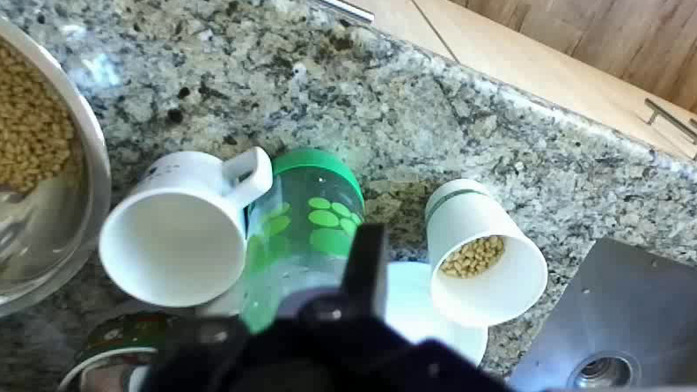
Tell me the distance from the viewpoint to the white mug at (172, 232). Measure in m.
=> Roughly 0.506 m
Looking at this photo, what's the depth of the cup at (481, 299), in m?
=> Roughly 0.530 m
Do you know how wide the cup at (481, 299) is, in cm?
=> Roughly 12.0 cm
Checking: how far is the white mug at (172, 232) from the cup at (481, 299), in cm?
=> Roughly 25.1 cm
